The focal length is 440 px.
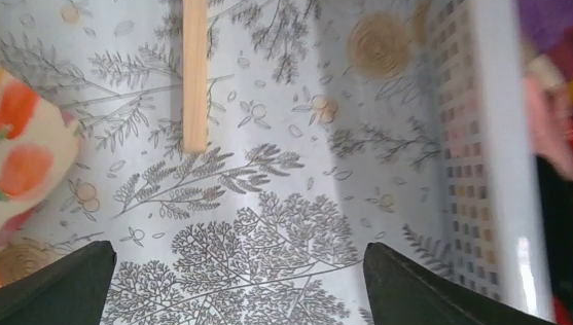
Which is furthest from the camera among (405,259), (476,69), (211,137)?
(211,137)

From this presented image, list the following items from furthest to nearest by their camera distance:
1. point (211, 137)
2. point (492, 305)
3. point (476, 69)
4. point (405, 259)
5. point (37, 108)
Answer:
point (211, 137), point (37, 108), point (476, 69), point (405, 259), point (492, 305)

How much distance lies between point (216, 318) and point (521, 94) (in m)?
0.185

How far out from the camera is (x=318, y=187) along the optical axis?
26.6 cm

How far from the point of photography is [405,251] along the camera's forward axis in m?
0.273

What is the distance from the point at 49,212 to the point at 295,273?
14.3 cm

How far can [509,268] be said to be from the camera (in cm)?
17.7

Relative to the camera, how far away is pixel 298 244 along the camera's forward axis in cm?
26.0

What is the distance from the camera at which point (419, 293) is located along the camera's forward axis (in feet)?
0.346

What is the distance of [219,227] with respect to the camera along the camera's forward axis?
0.821ft

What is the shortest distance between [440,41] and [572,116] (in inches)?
3.44

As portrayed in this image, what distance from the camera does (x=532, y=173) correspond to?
18.1cm

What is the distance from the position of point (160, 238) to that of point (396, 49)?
0.183 meters

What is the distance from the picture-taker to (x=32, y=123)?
21.6 cm

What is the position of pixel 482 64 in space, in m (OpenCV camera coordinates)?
(0.075, -0.037, 0.180)

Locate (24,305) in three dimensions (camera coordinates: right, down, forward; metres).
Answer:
(-0.054, 0.030, 0.085)

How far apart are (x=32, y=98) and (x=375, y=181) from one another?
0.649 feet

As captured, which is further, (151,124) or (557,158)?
(151,124)

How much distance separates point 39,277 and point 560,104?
0.199m

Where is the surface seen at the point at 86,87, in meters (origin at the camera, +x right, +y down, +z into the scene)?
(-0.111, -0.042, 0.240)

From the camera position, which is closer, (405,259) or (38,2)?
(405,259)

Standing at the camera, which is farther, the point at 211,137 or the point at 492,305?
the point at 211,137

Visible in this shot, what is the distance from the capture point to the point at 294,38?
0.889ft
